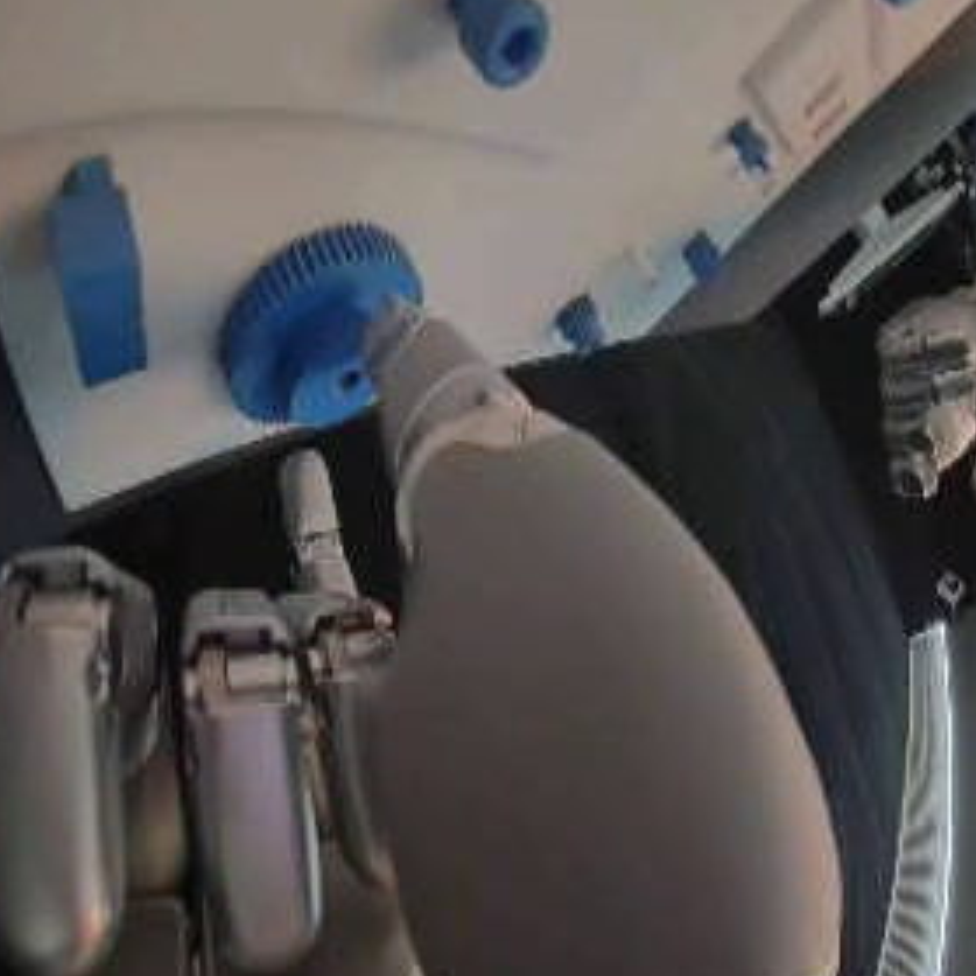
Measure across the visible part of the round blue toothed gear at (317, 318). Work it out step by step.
True size ≈ 5.5 cm
Endpoints: (264, 425), (364, 224)
Size in pixels = √((364 - 264)² + (425 - 224)²) = 225 px
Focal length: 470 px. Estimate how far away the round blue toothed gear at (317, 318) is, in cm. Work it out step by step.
Distance from the camera = focal length × true size / size in pixels = 470 × 5.5 / 225 = 11.5 cm
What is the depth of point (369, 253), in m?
0.106
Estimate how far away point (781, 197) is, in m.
0.243
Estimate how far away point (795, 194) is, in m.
0.248
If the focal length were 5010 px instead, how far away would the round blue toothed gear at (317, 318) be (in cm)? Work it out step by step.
Distance from the camera = focal length × true size / size in pixels = 5010 × 5.5 / 225 = 122.5 cm
